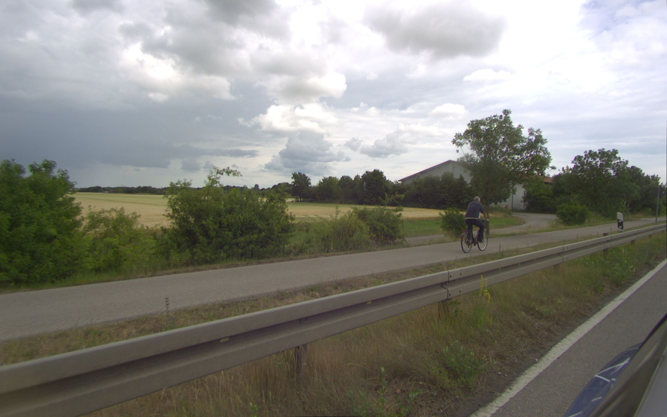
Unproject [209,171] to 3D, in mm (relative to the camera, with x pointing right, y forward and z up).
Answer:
(-3291, 9503, 868)

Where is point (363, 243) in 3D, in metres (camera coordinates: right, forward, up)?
(1.22, 12.39, -1.34)

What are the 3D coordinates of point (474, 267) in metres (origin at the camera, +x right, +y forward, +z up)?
(3.73, 8.83, -1.54)

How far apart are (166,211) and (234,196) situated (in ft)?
5.92

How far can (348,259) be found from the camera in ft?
31.2

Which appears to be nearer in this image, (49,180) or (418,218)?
(49,180)

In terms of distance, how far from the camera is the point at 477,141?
1876cm

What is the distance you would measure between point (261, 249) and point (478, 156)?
1532 cm

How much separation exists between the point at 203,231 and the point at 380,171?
6610 centimetres

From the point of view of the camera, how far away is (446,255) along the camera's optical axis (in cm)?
1043

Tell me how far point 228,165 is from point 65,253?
3.93 metres

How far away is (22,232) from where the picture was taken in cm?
631

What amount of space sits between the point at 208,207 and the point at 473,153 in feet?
53.6

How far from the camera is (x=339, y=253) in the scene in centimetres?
1064

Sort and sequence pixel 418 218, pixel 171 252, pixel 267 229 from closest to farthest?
pixel 171 252 < pixel 267 229 < pixel 418 218

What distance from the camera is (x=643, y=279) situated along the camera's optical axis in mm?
6959

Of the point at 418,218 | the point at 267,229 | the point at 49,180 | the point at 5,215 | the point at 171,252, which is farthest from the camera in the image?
the point at 418,218

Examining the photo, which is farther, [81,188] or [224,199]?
[224,199]

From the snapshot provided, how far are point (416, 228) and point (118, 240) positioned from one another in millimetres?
20535

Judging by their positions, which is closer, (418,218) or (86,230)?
(86,230)

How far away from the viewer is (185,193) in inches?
366

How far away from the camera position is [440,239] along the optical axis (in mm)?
14442

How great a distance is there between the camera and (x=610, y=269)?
6.90m
